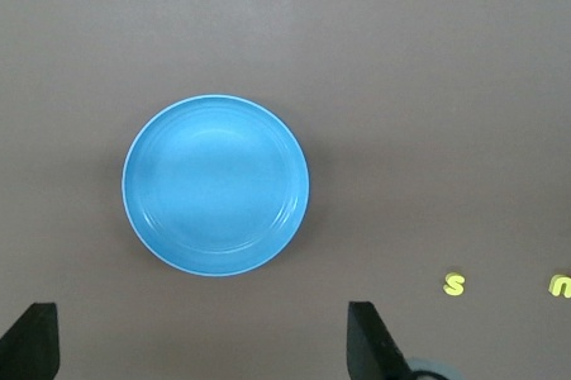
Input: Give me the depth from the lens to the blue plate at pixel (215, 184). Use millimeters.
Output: Estimated at 538 millimeters.
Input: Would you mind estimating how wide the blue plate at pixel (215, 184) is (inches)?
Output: Maybe 7.7 inches.
